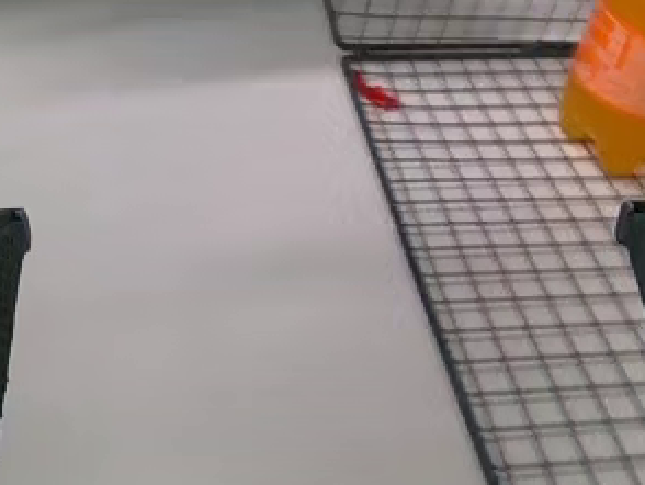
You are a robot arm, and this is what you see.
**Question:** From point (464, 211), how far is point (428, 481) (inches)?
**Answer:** 5 in.

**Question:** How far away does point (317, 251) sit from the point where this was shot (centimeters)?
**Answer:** 31 cm.

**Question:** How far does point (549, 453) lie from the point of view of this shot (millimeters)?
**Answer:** 265 mm.

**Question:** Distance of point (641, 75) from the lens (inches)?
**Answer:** 13 in.

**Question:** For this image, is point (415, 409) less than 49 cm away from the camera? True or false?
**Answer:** True.

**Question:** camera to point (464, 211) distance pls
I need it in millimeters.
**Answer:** 337 mm.

